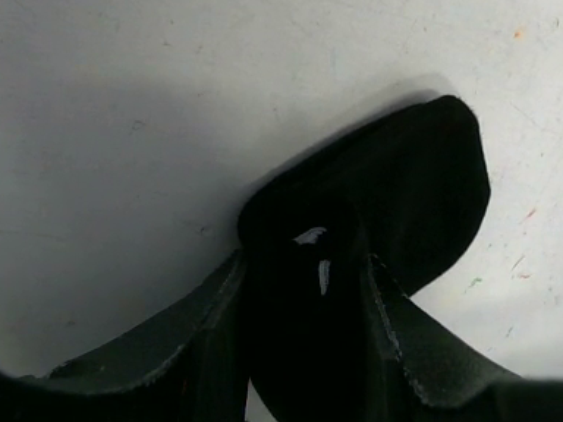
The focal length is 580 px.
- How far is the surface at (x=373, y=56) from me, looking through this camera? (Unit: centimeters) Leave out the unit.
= 14.7
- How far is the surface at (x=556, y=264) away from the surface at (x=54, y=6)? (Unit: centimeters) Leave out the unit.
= 26.7
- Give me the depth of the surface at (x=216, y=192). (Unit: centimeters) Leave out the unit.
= 13.9
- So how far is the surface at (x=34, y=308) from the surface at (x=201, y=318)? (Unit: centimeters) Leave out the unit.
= 4.8
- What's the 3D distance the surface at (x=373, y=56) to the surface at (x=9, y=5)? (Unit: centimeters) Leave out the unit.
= 8.5
